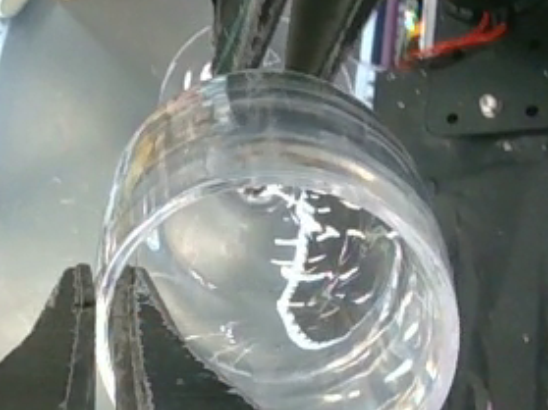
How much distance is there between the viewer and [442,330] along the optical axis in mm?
160

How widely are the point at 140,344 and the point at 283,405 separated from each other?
0.227 feet

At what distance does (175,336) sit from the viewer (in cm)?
10.7

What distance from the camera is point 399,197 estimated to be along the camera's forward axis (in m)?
0.162

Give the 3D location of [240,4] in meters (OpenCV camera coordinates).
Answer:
(-0.010, -0.055, 0.236)

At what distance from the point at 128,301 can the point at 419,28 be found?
43.5 cm

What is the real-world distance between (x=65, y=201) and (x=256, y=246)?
0.463 meters

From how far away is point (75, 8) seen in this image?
2.259 feet

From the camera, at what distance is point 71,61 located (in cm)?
66.4

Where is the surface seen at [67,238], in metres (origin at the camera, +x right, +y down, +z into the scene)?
(-0.147, 0.024, 0.589)

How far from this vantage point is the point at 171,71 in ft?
1.988

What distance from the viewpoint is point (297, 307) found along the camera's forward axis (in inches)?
6.61

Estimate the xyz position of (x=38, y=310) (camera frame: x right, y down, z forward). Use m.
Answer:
(-0.165, 0.074, 0.575)

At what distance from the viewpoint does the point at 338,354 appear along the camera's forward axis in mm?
168

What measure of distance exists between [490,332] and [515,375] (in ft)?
0.077

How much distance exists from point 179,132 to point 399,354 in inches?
2.30

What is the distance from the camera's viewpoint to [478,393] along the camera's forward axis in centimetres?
42.8
